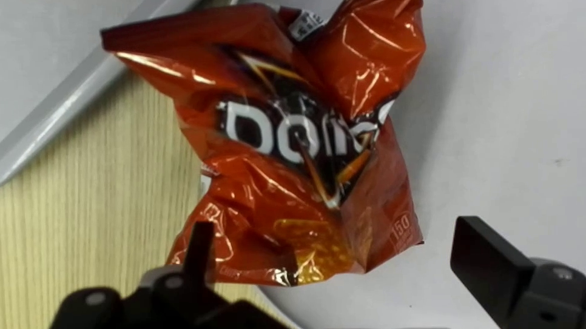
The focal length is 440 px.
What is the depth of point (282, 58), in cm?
14.6
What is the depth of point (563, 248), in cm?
22.9
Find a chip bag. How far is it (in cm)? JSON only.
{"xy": [283, 83], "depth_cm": 14.2}
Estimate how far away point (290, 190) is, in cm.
15.4
